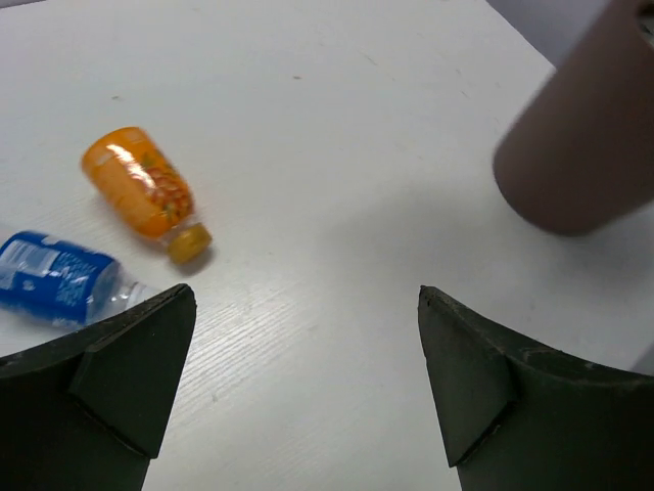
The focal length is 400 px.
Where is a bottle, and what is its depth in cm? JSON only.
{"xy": [126, 166], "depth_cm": 32.2}
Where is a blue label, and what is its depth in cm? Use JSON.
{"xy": [55, 280], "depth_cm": 28.3}
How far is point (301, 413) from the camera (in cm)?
33.4
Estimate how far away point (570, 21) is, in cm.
61.3
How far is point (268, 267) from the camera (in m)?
0.382
